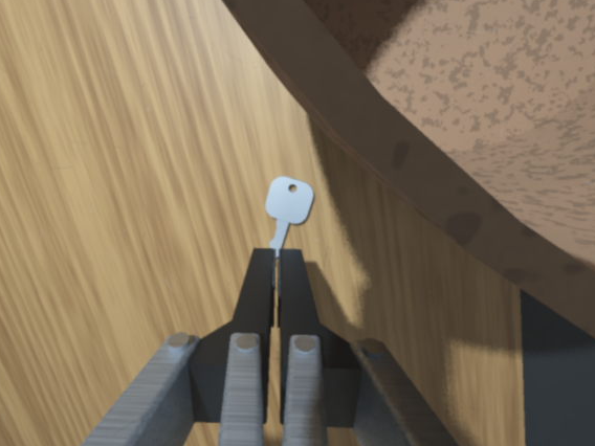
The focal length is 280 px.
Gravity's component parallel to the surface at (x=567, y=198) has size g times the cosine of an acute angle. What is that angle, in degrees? 5
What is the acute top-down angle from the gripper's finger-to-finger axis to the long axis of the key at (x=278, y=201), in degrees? 75
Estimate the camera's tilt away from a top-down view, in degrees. 18
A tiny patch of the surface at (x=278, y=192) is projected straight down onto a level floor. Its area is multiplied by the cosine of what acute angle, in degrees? 0
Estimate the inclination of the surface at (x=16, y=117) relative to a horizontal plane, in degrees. 0
